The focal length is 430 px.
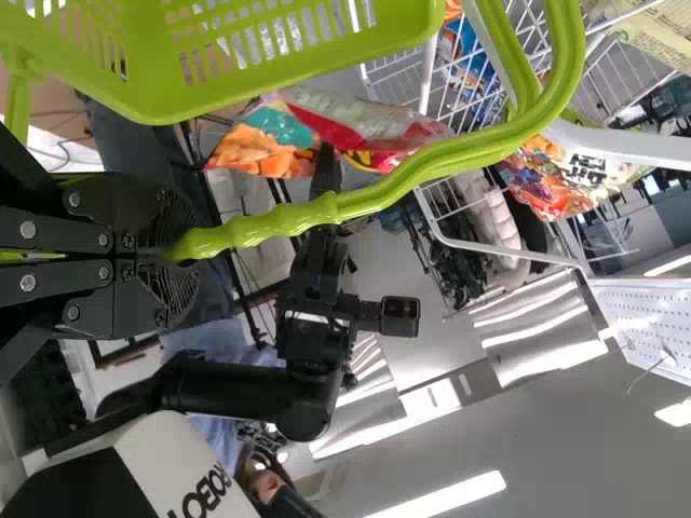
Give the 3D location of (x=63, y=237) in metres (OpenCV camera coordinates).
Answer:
(-0.077, -0.005, 0.115)

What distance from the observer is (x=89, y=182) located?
12.5 centimetres

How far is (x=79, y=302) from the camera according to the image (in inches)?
4.94

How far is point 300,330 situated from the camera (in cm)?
42.8

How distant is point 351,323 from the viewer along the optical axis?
16.57 inches

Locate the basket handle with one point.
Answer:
(290, 220)

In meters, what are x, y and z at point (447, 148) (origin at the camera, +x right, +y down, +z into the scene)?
(0.040, -0.041, 0.164)

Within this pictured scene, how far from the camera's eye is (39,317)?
0.118 metres

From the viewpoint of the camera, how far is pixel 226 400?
497 millimetres

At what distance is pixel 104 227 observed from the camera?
13.0cm

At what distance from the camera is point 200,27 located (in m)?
0.303
